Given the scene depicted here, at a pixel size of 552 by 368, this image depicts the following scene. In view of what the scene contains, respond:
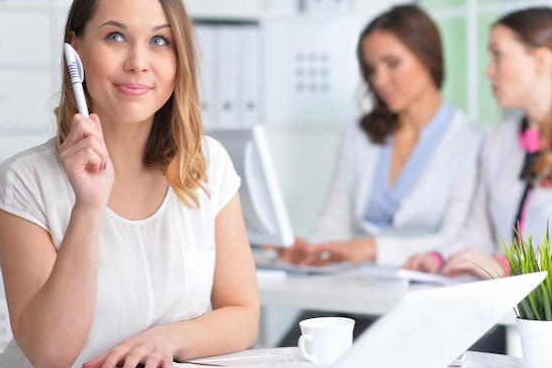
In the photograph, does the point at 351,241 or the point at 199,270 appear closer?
the point at 199,270

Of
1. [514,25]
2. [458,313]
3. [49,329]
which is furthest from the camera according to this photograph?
[514,25]

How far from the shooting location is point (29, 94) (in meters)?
3.43

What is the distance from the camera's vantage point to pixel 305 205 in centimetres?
393

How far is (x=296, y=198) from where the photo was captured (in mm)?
3913

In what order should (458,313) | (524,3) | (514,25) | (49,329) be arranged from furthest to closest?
(524,3), (514,25), (49,329), (458,313)

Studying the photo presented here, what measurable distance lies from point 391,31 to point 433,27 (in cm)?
17

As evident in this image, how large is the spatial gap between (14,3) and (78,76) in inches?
83.0

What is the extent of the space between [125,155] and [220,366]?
0.46 metres

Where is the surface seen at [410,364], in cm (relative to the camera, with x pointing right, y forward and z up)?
(16, 119, -22)

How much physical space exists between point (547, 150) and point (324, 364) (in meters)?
1.63

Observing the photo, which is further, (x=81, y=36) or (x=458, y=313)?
(x=81, y=36)

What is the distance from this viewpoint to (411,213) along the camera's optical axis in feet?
10.2

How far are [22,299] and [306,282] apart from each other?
3.56 ft

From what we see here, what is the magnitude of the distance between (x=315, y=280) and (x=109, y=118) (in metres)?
0.98

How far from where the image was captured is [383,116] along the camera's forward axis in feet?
10.8

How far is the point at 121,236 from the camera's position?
164 cm

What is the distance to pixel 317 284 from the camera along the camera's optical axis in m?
2.43

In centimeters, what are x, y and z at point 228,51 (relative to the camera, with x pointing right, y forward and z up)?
(-18, 368, 50)

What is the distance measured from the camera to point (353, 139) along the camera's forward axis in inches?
130

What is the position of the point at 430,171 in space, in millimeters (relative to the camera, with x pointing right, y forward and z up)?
(496, 3118, 40)

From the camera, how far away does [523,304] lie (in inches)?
51.9

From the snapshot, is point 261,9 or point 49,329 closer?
point 49,329
